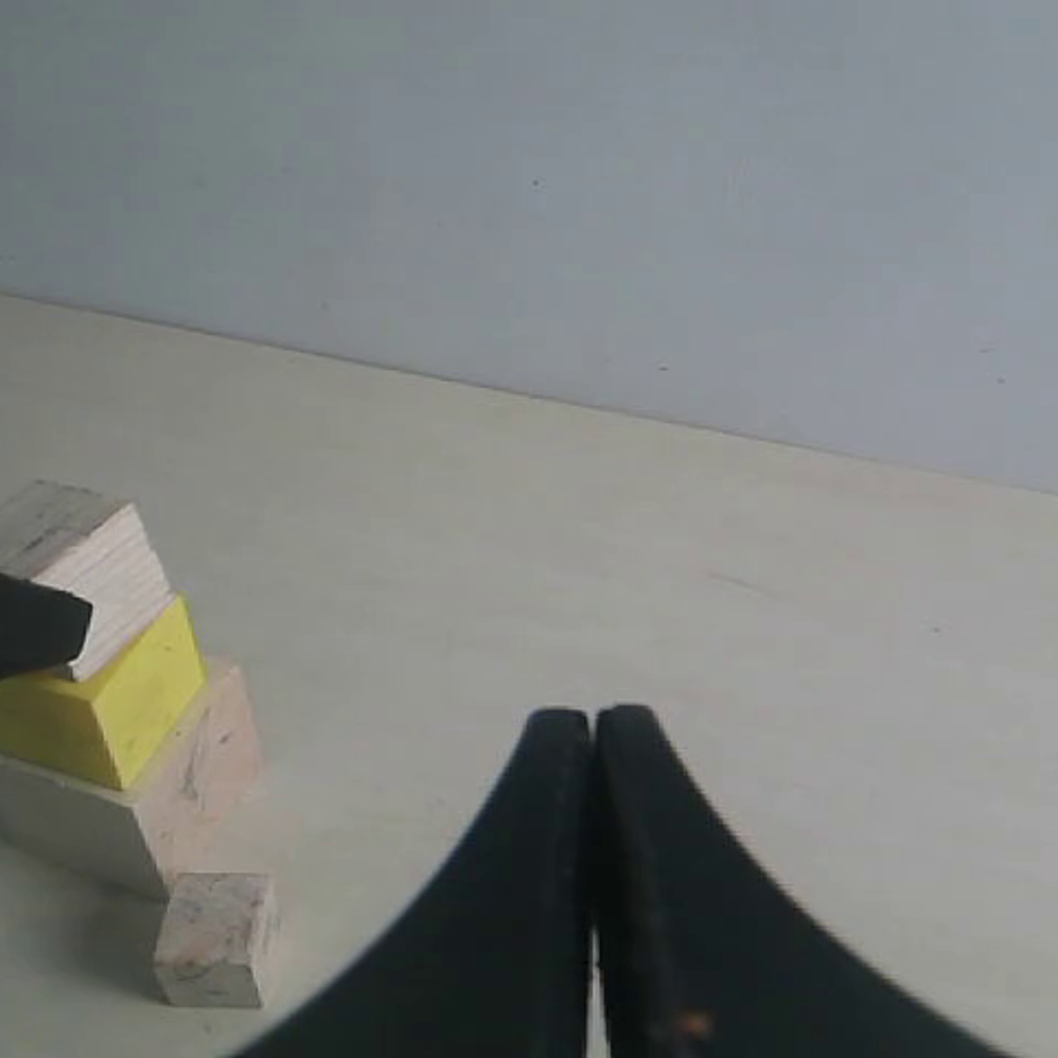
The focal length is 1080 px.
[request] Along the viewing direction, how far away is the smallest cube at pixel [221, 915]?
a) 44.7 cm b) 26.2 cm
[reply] a
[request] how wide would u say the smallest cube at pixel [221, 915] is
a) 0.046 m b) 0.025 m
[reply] a
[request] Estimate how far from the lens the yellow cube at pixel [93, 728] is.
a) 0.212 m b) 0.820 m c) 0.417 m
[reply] c
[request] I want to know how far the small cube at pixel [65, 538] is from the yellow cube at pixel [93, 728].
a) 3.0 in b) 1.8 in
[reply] a
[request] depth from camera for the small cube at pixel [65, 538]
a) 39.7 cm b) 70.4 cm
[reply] a
